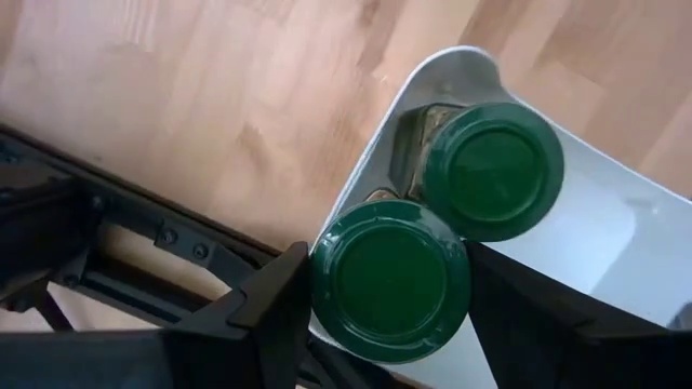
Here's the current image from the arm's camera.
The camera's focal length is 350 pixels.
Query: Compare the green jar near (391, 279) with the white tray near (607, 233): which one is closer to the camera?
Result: the green jar
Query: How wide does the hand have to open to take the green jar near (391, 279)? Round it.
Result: 4 cm
